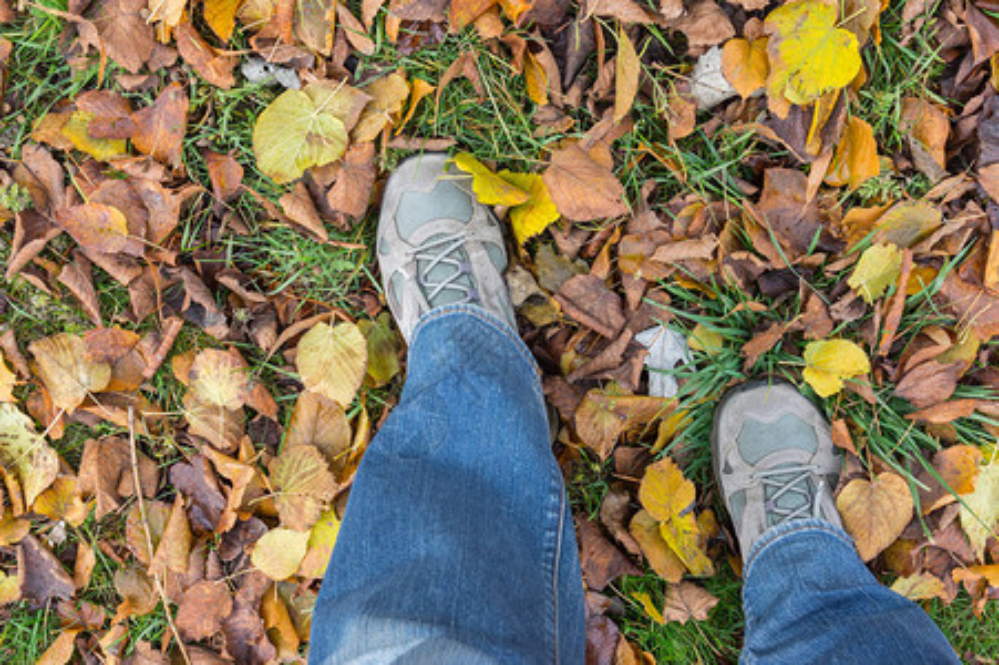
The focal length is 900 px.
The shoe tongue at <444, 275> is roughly 5.8 centimeters across.
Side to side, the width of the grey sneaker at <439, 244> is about 10.6 centimeters.
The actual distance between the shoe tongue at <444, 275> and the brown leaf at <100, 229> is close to 28.8 centimeters.
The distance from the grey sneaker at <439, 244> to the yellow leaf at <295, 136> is 14.7 centimeters.
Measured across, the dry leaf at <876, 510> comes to 6.2 centimeters.
